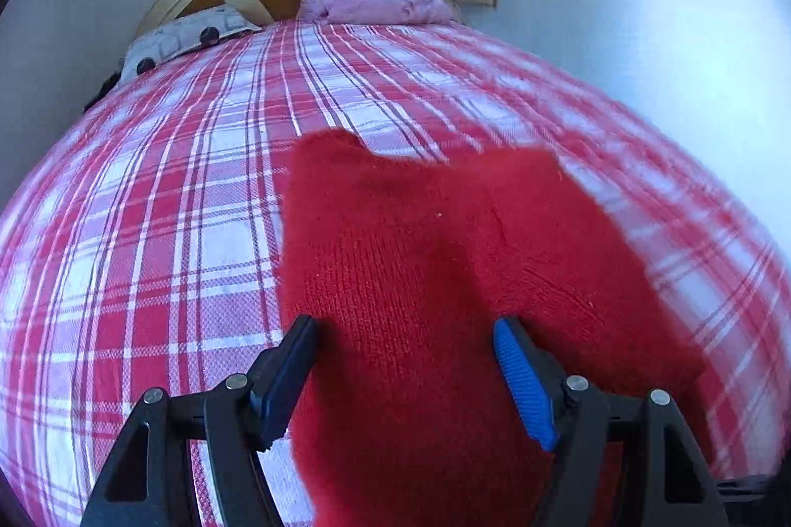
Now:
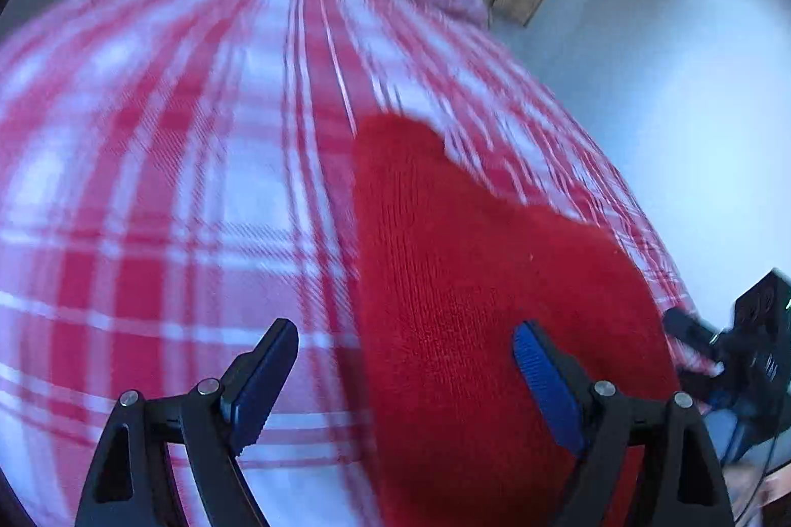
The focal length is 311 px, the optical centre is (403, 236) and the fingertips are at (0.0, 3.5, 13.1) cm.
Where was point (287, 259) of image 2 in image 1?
[250, 280]
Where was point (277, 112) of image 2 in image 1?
[242, 171]
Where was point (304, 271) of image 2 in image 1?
[263, 285]
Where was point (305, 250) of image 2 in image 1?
[264, 269]
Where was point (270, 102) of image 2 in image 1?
[236, 166]
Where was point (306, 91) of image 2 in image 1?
[265, 145]
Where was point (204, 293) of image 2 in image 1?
[191, 319]
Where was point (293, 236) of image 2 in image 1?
[255, 262]
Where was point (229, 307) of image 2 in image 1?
[208, 325]
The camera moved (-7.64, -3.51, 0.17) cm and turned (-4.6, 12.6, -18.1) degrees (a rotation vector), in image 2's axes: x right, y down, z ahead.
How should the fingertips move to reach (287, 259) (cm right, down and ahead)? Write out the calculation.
Same point in image 1: (250, 280)
Lens distortion: too large to triangulate
Depth by eye ≈ 15.5 cm
Right of the camera ≈ -6.1 cm
Down from the camera ≈ 1.2 cm
From the fingertips = (right, down, depth) − fingertips = (-6.1, 1.2, 15.5) − (0.0, 3.5, 13.1) = (-6.1, -2.3, 2.4) cm
Would closing now pinch that exact spot? no
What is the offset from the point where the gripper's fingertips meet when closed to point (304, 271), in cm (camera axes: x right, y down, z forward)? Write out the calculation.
Same point in image 1: (263, 285)
Lens distortion: too large to triangulate
Depth by eye ≈ 15.6 cm
Right of the camera ≈ -5.2 cm
Down from the camera ≈ 1.8 cm
From the fingertips = (right, down, depth) − fingertips = (-5.2, 1.8, 15.6) − (0.0, 3.5, 13.1) = (-5.2, -1.7, 2.5) cm
Would closing now pinch that exact spot? no
